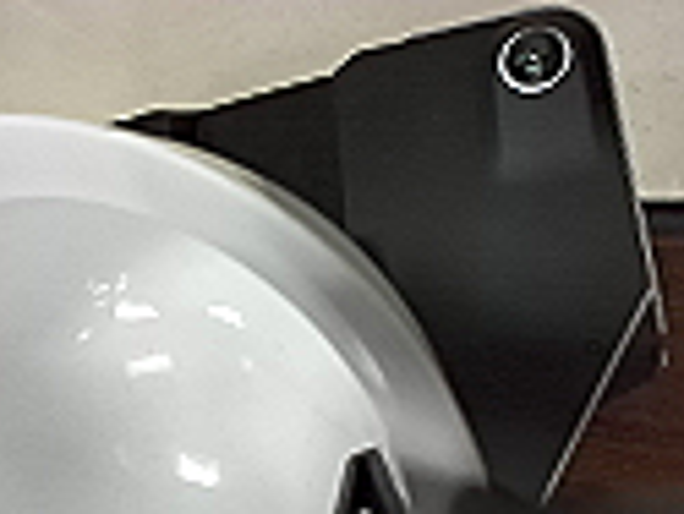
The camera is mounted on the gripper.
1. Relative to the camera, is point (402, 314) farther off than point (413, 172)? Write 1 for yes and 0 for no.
0
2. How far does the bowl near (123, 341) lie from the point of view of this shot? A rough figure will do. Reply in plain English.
The estimated depth of the bowl near (123, 341) from the camera is 16 cm.
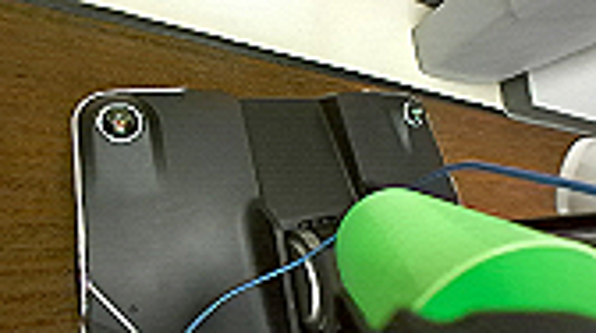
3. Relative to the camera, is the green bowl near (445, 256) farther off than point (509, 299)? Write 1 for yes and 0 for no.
0
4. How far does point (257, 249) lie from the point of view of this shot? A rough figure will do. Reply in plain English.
The estimated depth of point (257, 249) from the camera is 43 cm.
